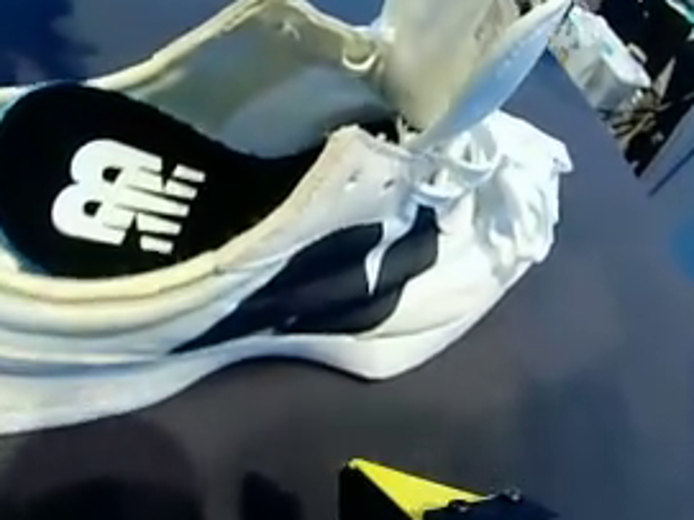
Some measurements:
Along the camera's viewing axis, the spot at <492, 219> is 20.2 centimetres out.
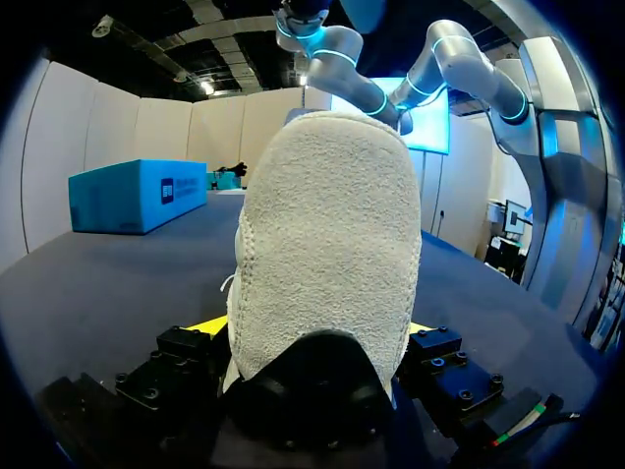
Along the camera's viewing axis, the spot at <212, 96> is 381.6 centimetres out.
